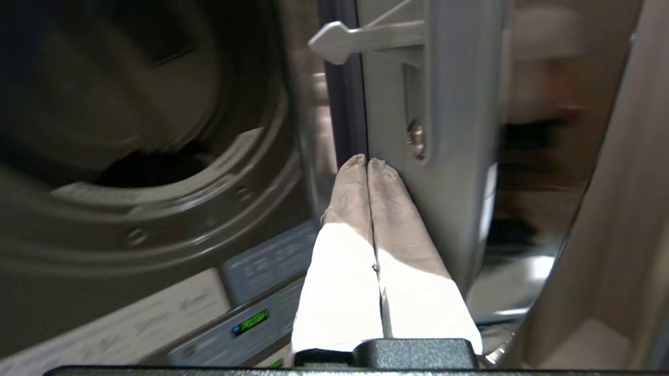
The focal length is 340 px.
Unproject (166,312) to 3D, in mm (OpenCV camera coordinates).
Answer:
(-252, 181, 511)

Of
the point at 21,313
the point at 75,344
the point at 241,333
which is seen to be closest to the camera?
the point at 21,313

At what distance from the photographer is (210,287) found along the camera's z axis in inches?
21.46

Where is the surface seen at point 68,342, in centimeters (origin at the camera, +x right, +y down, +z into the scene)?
(-34.7, 19.7, 44.3)

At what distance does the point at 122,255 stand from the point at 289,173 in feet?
0.909

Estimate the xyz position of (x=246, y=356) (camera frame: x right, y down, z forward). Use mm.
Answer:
(-160, 296, 614)

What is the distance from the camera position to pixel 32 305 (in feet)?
1.365

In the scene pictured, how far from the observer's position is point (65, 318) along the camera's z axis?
437 millimetres

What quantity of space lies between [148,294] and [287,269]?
0.744 feet

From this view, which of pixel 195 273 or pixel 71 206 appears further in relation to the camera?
pixel 195 273

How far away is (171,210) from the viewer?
51.3cm

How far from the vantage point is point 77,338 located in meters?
0.448

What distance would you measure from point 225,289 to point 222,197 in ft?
0.495

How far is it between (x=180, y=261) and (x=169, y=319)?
0.089 meters

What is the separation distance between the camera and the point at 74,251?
1.457 feet

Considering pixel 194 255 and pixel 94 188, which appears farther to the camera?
pixel 194 255

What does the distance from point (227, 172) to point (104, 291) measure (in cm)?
23.5

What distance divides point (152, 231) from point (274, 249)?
0.196 m

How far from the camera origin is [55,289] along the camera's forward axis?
43.0 cm

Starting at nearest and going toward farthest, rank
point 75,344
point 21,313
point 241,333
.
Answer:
1. point 21,313
2. point 75,344
3. point 241,333

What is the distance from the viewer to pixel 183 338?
1.749 ft

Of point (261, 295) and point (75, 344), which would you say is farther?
point (261, 295)

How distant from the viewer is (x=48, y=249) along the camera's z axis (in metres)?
0.427
